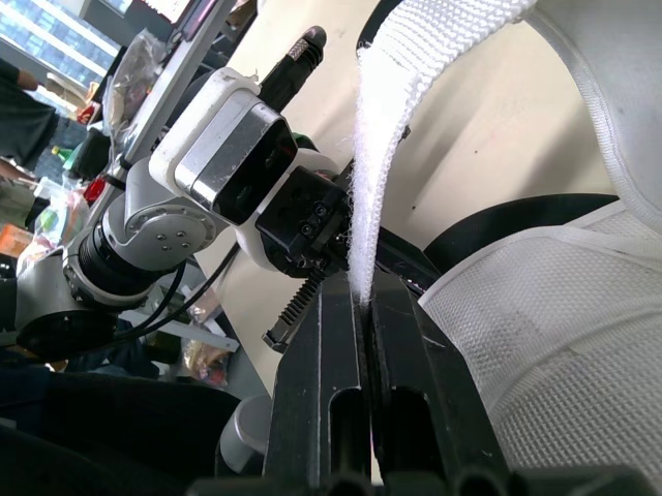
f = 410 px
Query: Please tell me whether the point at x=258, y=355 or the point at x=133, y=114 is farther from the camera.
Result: The point at x=133, y=114
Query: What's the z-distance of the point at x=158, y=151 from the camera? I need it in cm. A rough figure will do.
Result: 14 cm
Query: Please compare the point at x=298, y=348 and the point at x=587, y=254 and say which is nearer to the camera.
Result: The point at x=298, y=348
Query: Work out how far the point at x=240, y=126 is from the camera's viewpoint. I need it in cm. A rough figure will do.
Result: 14 cm
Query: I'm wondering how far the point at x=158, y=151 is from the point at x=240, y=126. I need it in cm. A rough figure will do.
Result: 3 cm
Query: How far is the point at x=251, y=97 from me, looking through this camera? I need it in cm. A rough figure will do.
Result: 14 cm
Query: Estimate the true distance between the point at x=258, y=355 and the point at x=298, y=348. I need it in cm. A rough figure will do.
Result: 22 cm
